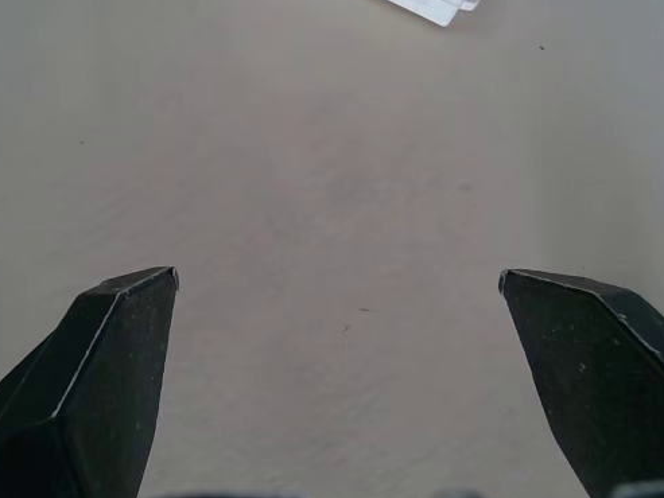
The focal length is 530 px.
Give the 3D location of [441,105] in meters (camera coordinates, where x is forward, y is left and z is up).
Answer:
(0.238, -0.048, 0.064)

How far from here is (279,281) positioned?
19.1 cm

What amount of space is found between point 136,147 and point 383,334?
0.114 m

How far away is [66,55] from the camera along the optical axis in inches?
7.70

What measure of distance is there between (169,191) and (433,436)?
127mm

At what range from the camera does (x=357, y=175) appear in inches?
8.45

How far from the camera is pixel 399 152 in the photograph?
0.224 metres

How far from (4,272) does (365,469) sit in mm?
135

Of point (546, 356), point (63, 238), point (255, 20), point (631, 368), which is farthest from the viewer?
point (255, 20)

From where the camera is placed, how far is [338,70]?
0.749 ft

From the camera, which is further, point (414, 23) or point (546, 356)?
point (414, 23)

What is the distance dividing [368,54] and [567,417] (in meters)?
0.190

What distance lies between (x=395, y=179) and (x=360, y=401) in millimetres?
89

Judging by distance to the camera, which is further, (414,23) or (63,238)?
(414,23)

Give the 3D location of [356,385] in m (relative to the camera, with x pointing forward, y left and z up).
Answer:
(0.187, -0.008, -0.047)

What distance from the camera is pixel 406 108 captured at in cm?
23.2

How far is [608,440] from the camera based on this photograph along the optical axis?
7.5cm

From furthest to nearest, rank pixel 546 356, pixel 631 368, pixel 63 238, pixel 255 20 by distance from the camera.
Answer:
pixel 255 20 → pixel 63 238 → pixel 546 356 → pixel 631 368

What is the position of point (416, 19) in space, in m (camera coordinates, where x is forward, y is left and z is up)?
(0.251, -0.040, 0.109)

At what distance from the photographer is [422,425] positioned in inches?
7.40

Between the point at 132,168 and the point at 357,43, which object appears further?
the point at 357,43

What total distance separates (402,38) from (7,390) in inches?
8.99

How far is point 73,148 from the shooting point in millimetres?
185
